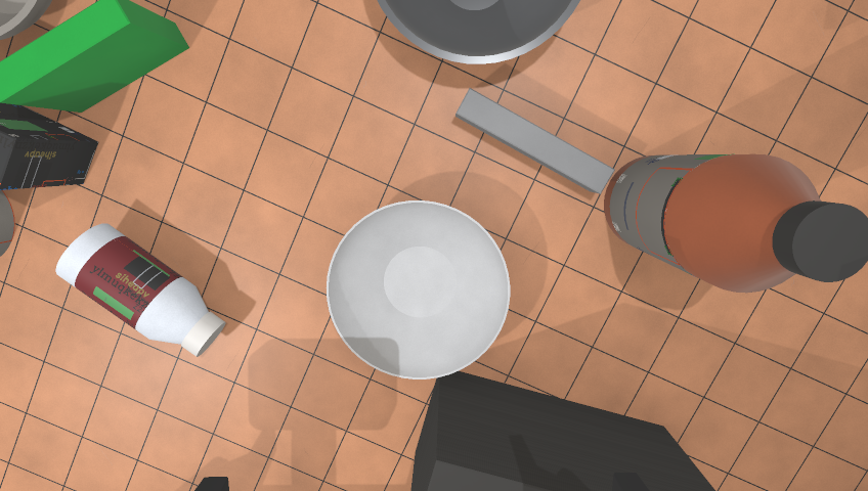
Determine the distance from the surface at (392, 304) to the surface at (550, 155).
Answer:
0.15 metres
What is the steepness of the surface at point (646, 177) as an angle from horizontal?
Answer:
90°
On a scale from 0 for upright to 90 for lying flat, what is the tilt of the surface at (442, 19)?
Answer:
43°
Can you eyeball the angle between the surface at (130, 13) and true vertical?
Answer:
1°
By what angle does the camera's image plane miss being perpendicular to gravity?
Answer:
9°
